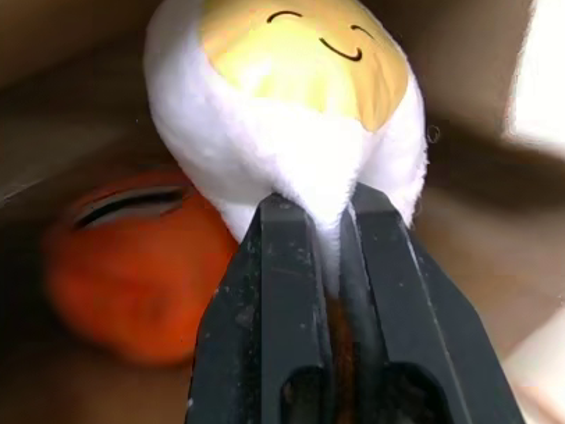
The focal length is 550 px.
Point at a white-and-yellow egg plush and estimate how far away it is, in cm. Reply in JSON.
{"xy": [292, 86], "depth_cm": 9.2}
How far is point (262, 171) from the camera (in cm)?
9.2
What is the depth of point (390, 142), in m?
0.105
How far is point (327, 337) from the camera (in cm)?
6.3
